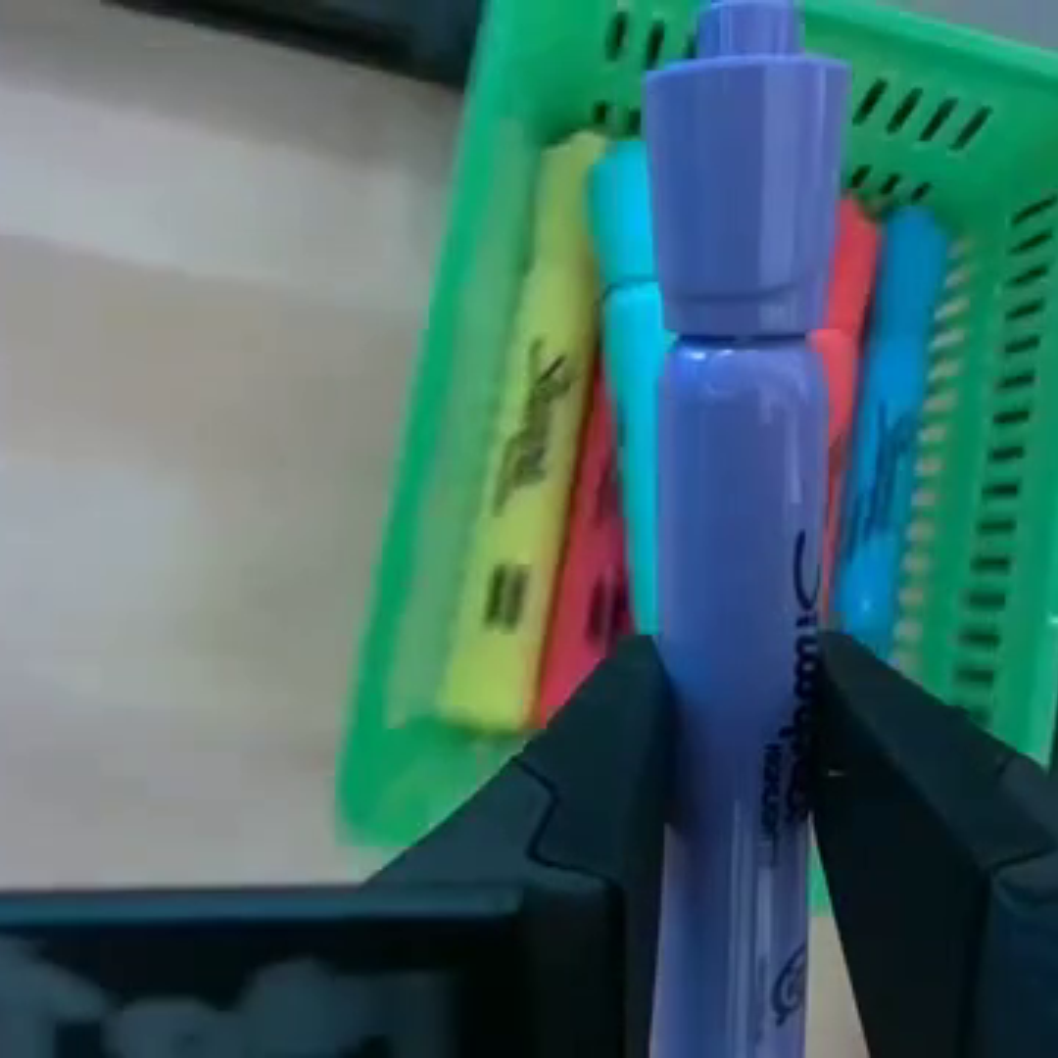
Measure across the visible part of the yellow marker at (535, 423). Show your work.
Real size ≈ 11.8 cm
Opposite edges: (484, 726), (585, 132)
Size in the image = √((585 − 484)² + (726 − 132)²) = 603 px
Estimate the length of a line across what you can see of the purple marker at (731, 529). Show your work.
Real size ≈ 1.5 cm
Opposite edges: (659, 529), (821, 529)
Size in the image = 821 − 659 = 162 px
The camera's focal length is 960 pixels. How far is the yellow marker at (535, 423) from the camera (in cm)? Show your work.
Distance = focal length × real size / size in the image = 960 × 11.8 / 603 = 18.8 cm
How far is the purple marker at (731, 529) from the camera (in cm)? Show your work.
Distance = focal length × real size / size in the image = 960 × 1.5 / 162 = 8.9 cm
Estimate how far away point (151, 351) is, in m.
0.20
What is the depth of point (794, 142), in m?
0.08
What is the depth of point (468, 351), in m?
0.17
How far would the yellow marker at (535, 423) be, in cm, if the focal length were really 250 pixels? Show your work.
Distance = focal length × real size / size in the image = 250 × 11.8 / 603 = 4.9 cm
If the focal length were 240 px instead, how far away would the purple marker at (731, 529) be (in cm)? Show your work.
Distance = focal length × real size / size in the image = 240 × 1.5 / 162 = 2.2 cm
